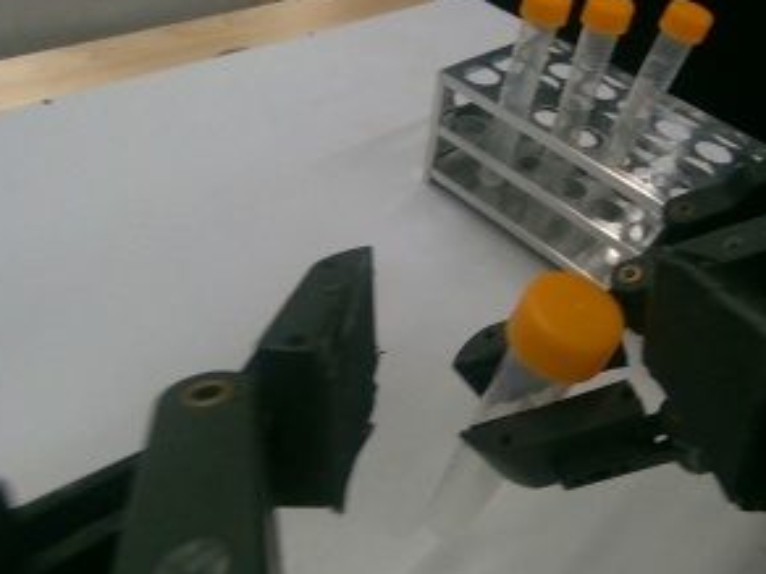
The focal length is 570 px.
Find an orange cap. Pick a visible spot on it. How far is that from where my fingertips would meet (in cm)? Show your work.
Where the fingertips would meet: at (505, 315), depth ≈ 11.2 cm
Orange cap: at (562, 331), depth ≈ 10.4 cm
Forward = object depth - fingertip depth = 10.4 - 11.2 = -0.8 cm
Right of the fingertips ≈ 1.0 cm
Down from the fingertips ≈ 0.2 cm
Total distance = sqrt(forward^2 + right^2 + down^2) = sqrt((-0.8)^2 + 1.0^2 + 0.2^2) = 1.3 cm
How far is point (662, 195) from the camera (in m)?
0.25
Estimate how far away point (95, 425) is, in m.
0.21
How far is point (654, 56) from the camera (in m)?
0.27
